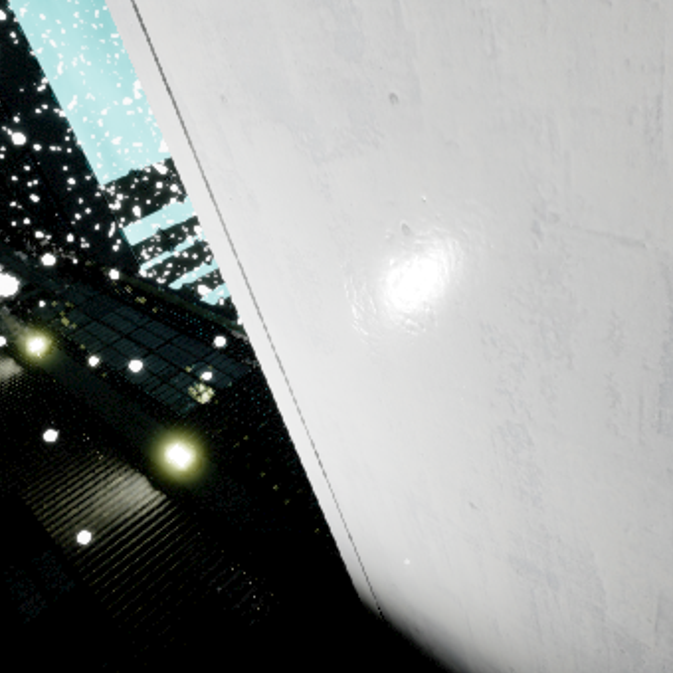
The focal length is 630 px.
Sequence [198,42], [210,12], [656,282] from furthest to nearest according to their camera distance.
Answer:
1. [198,42]
2. [210,12]
3. [656,282]

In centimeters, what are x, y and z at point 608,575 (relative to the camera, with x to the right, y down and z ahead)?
(114, 99, 255)

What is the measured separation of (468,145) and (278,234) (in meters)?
1.37

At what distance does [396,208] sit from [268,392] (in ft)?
25.7

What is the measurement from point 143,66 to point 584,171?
2.35 meters

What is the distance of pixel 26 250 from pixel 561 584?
1988 cm

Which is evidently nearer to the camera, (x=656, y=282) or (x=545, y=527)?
(x=656, y=282)

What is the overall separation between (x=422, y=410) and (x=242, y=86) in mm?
1617

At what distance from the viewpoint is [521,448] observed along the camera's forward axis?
2526mm

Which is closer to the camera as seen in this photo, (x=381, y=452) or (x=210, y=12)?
(x=210, y=12)

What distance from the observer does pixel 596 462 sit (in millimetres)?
2220

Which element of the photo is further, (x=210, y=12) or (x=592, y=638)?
(x=592, y=638)

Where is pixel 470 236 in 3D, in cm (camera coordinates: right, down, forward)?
(46, -34, 208)

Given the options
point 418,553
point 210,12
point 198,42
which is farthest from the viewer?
point 418,553

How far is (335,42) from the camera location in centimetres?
207

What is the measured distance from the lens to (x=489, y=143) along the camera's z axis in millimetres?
1810

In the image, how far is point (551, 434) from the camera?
2332mm

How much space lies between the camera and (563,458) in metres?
2.36

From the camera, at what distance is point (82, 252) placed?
3720 cm

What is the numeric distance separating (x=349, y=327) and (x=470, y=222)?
1116 millimetres

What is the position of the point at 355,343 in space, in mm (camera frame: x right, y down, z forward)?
(107, 32, 3089)

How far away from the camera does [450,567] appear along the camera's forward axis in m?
3.72

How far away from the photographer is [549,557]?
283 centimetres
